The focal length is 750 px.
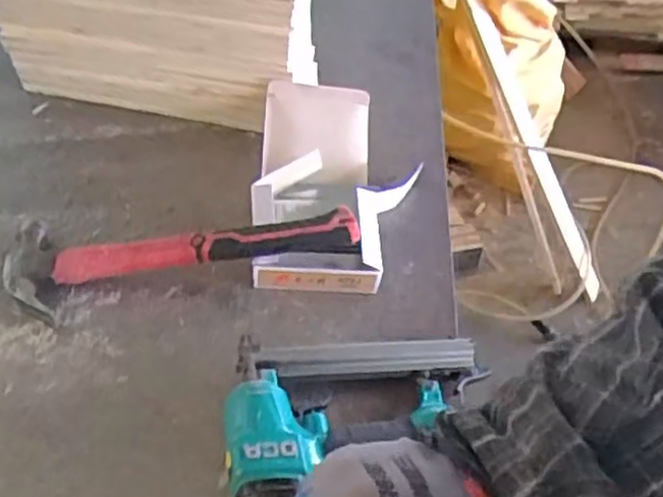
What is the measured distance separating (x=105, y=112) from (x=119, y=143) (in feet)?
0.213

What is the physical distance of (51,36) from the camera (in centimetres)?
88.2

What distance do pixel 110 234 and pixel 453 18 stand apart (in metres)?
1.100

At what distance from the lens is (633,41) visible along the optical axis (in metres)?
2.502

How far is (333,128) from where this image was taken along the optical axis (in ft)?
2.809

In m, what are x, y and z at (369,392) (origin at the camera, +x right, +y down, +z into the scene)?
(0.033, 0.126, 0.650)

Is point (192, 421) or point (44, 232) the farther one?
point (44, 232)

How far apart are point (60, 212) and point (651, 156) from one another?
72.58 inches

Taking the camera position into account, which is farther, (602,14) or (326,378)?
(602,14)

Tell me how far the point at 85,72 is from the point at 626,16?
6.969ft

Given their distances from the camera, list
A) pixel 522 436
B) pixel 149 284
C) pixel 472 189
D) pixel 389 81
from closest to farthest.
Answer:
pixel 522 436, pixel 149 284, pixel 389 81, pixel 472 189

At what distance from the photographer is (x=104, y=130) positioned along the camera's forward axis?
898mm

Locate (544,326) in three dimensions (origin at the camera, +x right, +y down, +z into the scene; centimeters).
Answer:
(48.1, 17.6, 168.0)

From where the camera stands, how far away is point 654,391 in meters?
0.312

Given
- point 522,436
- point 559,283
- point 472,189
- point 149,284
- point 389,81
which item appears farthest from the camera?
point 472,189

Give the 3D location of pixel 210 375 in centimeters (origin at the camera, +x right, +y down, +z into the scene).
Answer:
(-10.5, 11.0, 64.8)

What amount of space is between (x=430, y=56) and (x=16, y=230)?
2.158 ft

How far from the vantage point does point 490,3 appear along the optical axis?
5.239ft

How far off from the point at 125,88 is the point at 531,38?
1136 mm

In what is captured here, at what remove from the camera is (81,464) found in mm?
582

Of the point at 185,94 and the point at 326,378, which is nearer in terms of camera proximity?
the point at 326,378

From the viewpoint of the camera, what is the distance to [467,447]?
0.319m

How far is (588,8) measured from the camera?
2.450 m
